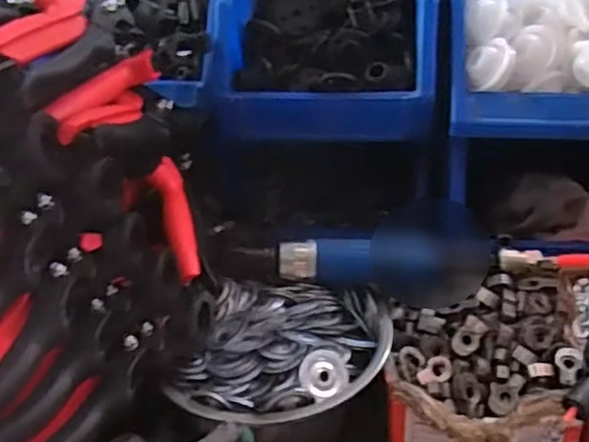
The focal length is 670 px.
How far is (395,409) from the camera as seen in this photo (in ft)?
1.562

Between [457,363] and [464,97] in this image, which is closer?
[457,363]

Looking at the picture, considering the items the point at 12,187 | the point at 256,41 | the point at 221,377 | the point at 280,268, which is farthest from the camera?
the point at 256,41

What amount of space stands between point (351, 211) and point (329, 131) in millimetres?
158

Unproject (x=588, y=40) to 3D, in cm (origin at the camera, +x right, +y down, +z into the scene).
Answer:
(25.1, -15.4, 56.4)

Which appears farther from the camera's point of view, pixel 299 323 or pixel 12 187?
pixel 299 323

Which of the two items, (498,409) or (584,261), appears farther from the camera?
(584,261)

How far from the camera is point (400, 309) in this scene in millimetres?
524

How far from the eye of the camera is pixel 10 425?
1.316 feet

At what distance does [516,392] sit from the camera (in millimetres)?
462

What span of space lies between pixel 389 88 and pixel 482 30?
9.4 cm

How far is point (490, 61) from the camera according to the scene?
0.564 m

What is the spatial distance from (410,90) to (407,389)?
262 millimetres

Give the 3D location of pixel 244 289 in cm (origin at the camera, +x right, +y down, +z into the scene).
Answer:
(-3.9, 5.4, 52.9)

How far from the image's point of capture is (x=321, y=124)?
606mm

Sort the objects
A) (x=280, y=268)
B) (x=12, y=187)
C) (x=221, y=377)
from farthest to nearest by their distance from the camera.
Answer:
(x=280, y=268), (x=221, y=377), (x=12, y=187)

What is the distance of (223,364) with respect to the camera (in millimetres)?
474

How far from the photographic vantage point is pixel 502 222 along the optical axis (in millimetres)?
622

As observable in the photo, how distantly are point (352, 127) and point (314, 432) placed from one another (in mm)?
264

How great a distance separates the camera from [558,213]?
628 millimetres

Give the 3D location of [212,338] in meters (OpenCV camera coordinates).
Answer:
(-0.061, 0.086, 0.498)

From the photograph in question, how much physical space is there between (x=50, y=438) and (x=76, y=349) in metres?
0.055

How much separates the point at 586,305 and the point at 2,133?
17.55 inches
